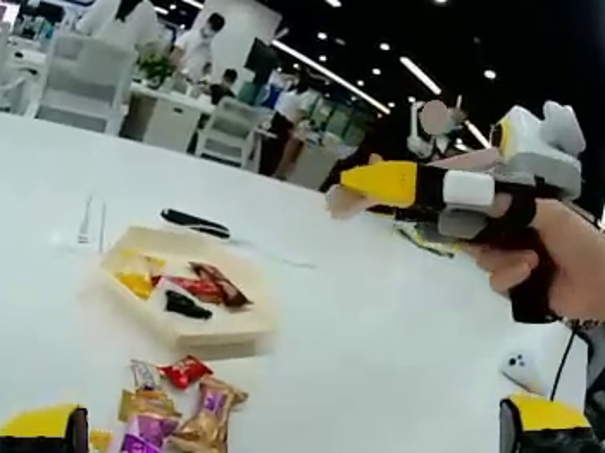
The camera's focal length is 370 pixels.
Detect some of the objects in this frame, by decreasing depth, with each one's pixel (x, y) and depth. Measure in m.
- white office chair: [230, 135]; 3.052 m
- green potted plant: [155, 69]; 2.759 m
- white office chair: [85, 81]; 1.443 m
- red wrapped candy: [231, 295]; 0.423 m
- beige tray: [255, 322]; 0.407 m
- red wrapped candy: [204, 290]; 0.401 m
- yellow wrapped candy: [140, 273]; 0.364 m
- red wrapped candy: [185, 372]; 0.282 m
- gold wrapped candy: [142, 400]; 0.237 m

